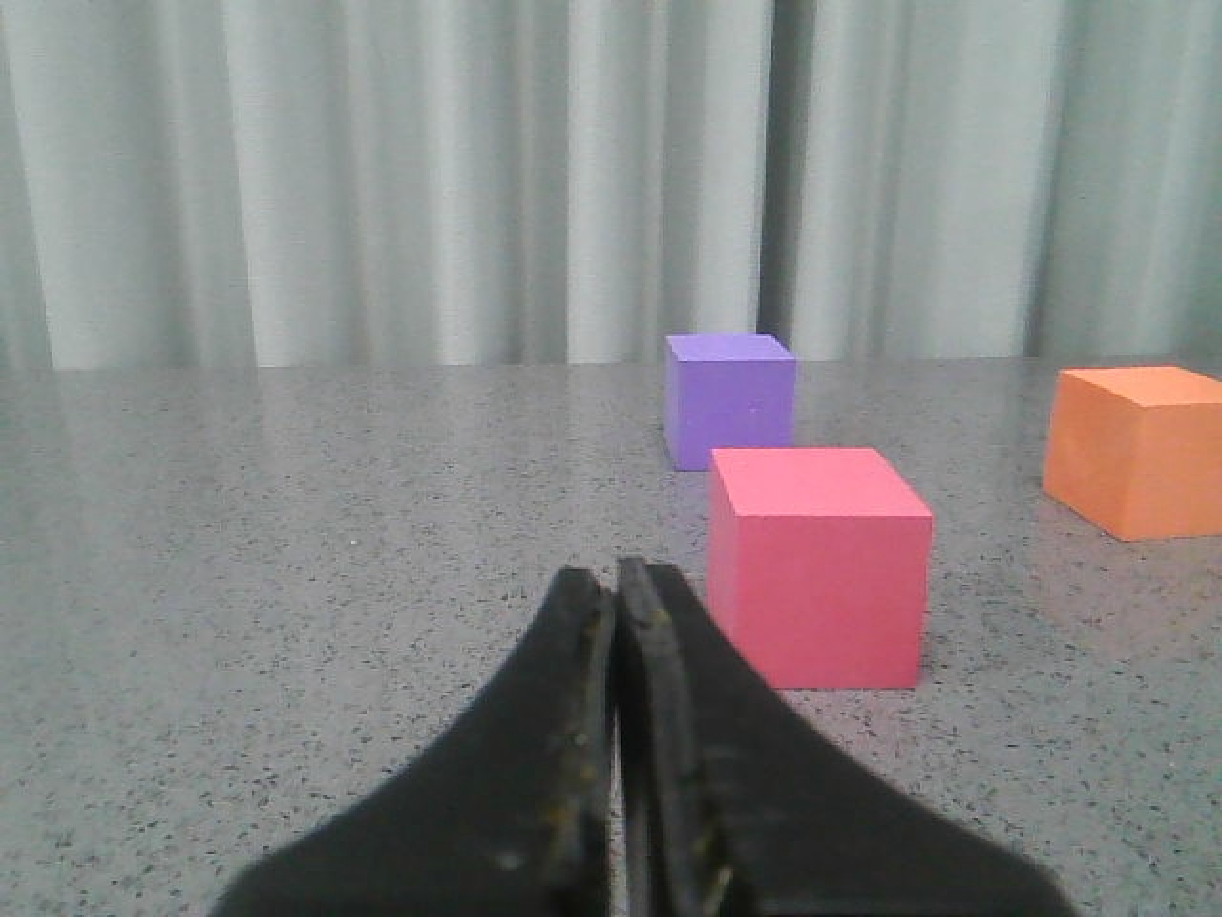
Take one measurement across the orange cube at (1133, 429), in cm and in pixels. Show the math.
True span ≈ 8.2 cm
Edge pixels: (1133, 367), (1133, 539)
Span in pixels = 539 - 367 = 172 px
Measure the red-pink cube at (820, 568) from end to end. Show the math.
True span ≈ 8.1 cm
Edge pixels: (820, 449), (820, 686)
Span in pixels = 686 - 449 = 237 px
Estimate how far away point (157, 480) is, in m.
0.480
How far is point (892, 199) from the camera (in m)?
0.727
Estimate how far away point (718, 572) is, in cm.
32.4
